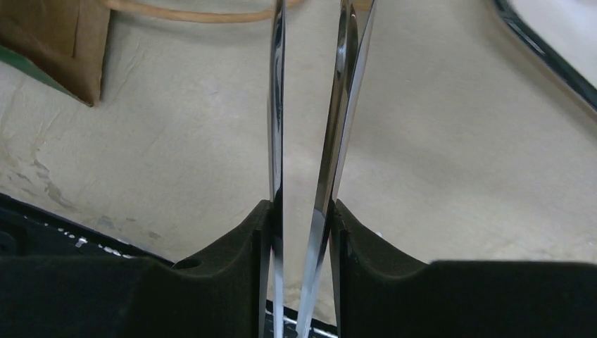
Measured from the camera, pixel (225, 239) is 9 cm away.
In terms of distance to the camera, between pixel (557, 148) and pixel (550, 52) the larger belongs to pixel (557, 148).
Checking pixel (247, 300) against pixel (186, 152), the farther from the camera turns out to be pixel (186, 152).
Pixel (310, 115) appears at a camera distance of 18 cm.
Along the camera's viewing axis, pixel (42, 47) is 17 cm out.
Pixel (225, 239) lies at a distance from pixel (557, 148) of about 19 cm.
